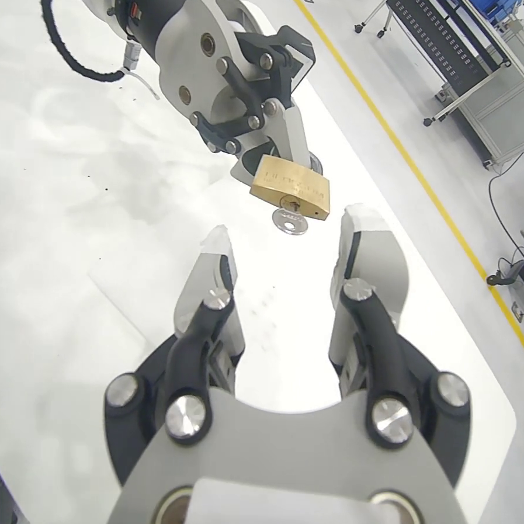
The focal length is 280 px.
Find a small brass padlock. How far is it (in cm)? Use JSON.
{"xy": [291, 185], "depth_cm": 15.7}
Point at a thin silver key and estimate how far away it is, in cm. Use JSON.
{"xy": [291, 221], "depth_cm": 16.9}
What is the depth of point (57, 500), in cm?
20.1
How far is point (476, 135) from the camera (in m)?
3.113
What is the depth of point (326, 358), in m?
0.356
